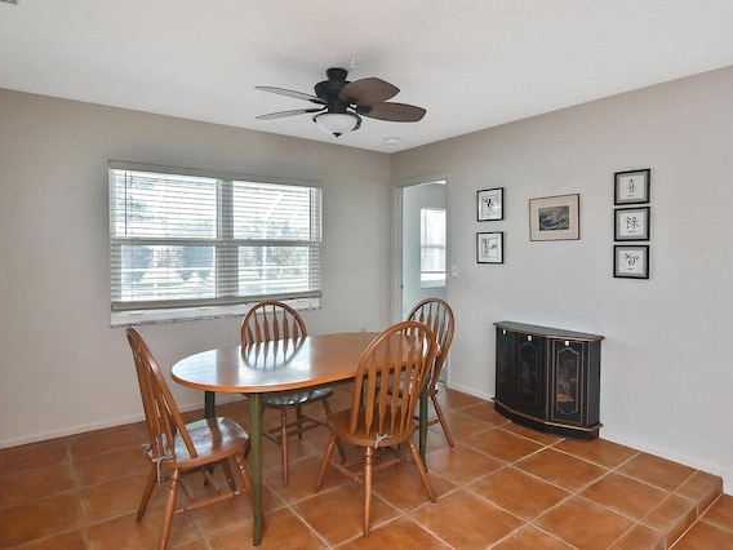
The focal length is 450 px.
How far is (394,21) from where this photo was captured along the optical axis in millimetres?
2106

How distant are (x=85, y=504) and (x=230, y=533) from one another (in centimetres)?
89

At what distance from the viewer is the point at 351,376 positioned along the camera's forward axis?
2.28 metres

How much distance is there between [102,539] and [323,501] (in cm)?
103

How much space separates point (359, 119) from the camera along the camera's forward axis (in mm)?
2549

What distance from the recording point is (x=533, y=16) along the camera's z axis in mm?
2047

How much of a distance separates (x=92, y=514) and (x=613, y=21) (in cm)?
350

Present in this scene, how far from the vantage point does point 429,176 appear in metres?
4.55

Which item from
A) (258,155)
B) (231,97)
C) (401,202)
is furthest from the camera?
(401,202)

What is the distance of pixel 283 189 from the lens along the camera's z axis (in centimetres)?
426

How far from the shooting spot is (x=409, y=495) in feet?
8.12

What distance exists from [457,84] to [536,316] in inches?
74.8

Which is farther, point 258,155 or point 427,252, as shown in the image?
point 427,252

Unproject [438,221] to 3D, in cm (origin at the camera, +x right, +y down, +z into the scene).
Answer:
(92, -69, 578)

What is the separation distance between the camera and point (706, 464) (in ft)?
8.82

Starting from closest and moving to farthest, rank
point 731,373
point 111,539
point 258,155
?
point 111,539, point 731,373, point 258,155

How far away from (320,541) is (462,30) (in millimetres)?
2512

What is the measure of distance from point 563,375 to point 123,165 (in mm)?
3563

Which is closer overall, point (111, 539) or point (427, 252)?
point (111, 539)

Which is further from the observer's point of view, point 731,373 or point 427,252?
point 427,252

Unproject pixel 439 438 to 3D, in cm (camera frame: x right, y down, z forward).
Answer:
(52, 117, 322)

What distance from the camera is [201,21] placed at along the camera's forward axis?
2158mm

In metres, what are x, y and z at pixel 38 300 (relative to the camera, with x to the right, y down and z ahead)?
(-2.28, 0.17, 3.22)
